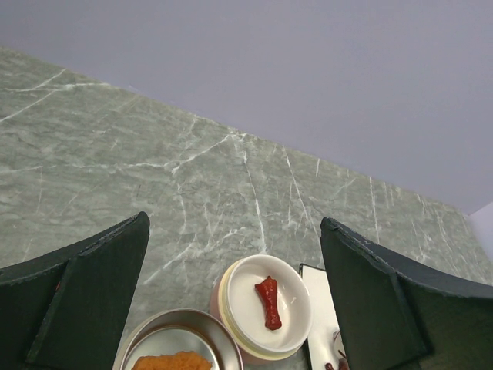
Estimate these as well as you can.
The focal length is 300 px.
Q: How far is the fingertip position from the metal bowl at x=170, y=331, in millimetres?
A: 218 millimetres
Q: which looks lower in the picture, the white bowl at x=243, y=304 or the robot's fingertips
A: the white bowl at x=243, y=304
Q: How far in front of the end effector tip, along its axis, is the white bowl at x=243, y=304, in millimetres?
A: 39 millimetres
